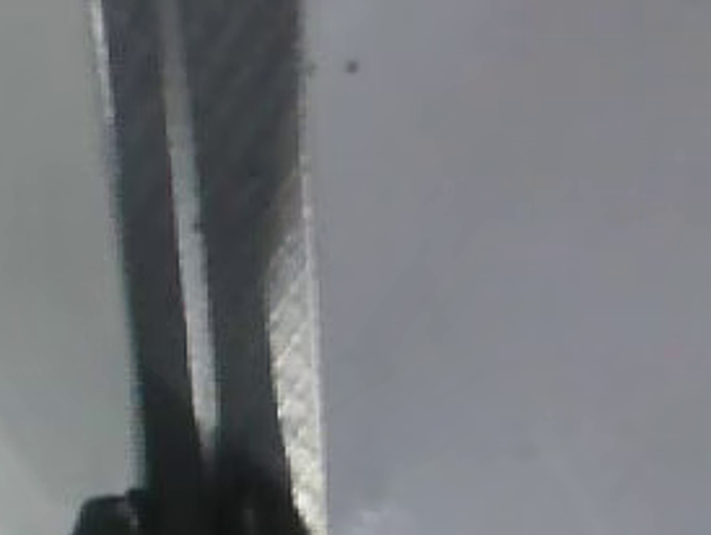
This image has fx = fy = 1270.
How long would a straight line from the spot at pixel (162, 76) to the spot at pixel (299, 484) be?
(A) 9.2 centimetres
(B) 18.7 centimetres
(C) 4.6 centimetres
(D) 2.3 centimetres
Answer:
C
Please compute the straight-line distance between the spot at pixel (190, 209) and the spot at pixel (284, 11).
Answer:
2.0 centimetres
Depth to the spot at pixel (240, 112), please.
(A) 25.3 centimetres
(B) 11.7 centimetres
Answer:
B
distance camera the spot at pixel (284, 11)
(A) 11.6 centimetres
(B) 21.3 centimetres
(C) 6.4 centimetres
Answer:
A
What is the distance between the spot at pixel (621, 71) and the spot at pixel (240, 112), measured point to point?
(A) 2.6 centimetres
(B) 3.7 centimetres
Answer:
B
